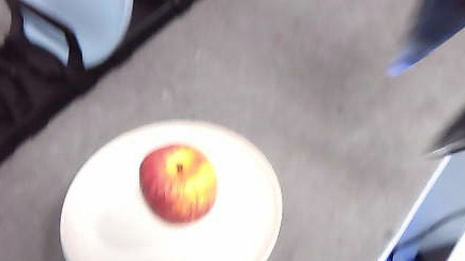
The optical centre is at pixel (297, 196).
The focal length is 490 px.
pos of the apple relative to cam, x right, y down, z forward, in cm (-10.4, -1.2, 42.8)
